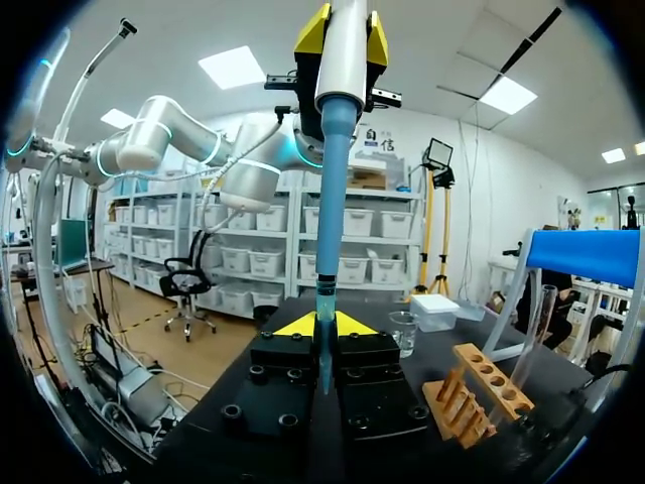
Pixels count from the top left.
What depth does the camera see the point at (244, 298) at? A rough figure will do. 1.9m
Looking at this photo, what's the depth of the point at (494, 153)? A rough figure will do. 2.2m
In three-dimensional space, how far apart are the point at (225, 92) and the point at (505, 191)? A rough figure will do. 4.0m
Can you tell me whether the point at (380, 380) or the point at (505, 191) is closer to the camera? the point at (380, 380)
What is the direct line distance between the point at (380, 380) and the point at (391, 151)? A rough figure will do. 2.6m
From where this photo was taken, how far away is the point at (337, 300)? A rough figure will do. 0.7m
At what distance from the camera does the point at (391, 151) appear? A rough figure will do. 2.3m
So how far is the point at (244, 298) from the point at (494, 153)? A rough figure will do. 3.7m
